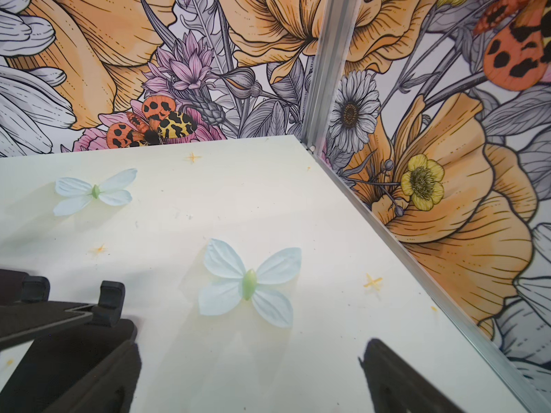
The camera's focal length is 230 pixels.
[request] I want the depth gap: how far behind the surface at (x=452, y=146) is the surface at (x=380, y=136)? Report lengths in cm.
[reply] About 8.9 cm.
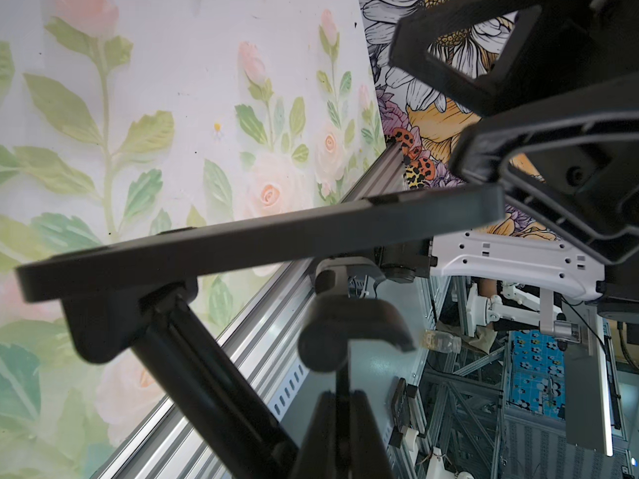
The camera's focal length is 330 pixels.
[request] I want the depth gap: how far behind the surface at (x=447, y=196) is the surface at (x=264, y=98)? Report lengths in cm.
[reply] About 31.0 cm.
